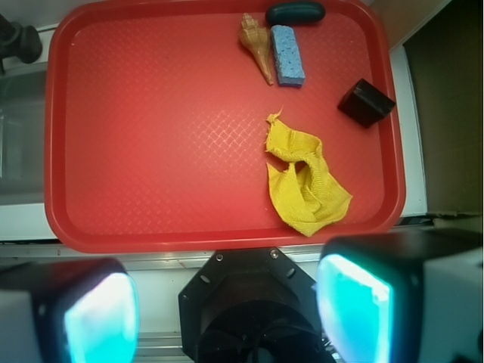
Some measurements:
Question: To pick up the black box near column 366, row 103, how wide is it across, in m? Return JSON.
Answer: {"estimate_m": 0.049}

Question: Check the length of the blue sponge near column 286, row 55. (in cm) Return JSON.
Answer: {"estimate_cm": 7.2}

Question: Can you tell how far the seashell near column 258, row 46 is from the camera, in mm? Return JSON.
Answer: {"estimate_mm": 286}

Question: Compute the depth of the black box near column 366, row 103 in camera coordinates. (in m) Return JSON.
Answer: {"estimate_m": 0.262}

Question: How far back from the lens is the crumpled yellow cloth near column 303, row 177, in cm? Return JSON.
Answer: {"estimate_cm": 26.6}

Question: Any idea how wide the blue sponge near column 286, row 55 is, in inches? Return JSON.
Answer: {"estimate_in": 1.1}

